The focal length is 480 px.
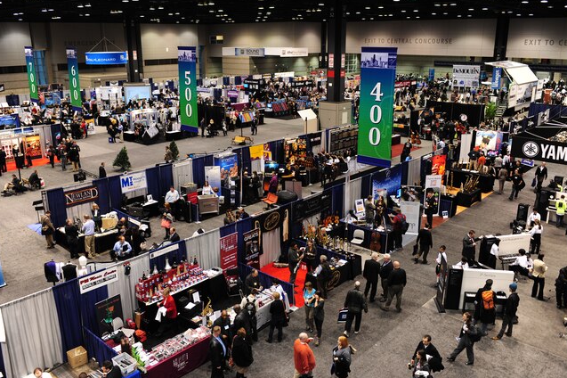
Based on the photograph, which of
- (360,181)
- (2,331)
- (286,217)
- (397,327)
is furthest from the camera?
(360,181)

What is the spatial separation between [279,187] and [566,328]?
40.0ft

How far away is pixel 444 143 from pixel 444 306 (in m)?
15.2

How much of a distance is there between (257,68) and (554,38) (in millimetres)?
32483

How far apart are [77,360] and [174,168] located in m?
10.3

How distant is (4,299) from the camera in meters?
12.6

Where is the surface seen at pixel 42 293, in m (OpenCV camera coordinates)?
(-4.82, 2.09, 9.58)

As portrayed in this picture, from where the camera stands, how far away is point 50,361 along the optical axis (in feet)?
32.3

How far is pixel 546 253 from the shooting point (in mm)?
15728

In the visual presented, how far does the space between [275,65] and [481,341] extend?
182ft

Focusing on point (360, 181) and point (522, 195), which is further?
point (522, 195)

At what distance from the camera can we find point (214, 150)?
92.8 feet

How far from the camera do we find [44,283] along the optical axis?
13421mm

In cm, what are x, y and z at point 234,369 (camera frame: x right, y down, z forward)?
(-96, 352, 942)

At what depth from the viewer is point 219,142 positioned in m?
30.6

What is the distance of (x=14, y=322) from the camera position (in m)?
9.27

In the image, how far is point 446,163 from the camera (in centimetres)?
2343

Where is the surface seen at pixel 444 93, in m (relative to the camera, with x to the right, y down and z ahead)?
(13.88, -8.25, 41.87)

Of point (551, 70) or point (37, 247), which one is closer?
point (37, 247)

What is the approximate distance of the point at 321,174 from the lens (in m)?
22.8

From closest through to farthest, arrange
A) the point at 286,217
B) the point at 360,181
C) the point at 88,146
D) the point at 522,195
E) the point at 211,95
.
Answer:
the point at 286,217, the point at 360,181, the point at 522,195, the point at 88,146, the point at 211,95

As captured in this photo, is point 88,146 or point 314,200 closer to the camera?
point 314,200

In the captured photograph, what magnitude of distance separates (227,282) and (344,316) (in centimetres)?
347
